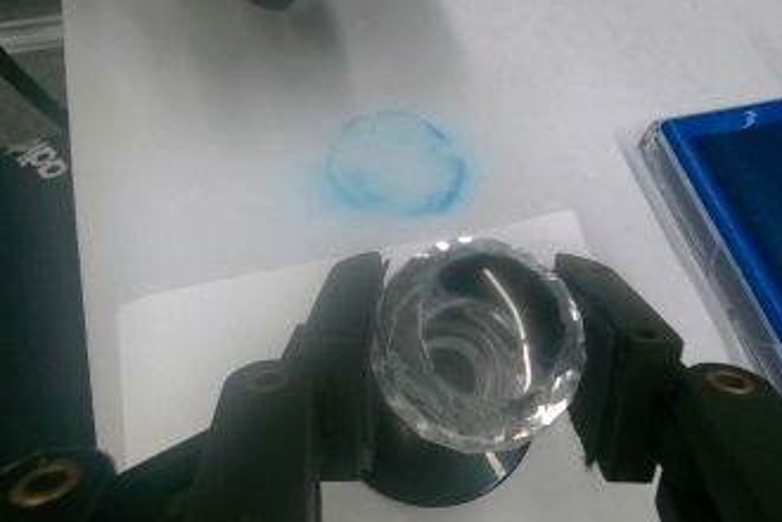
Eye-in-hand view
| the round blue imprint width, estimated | 1.9 inches |
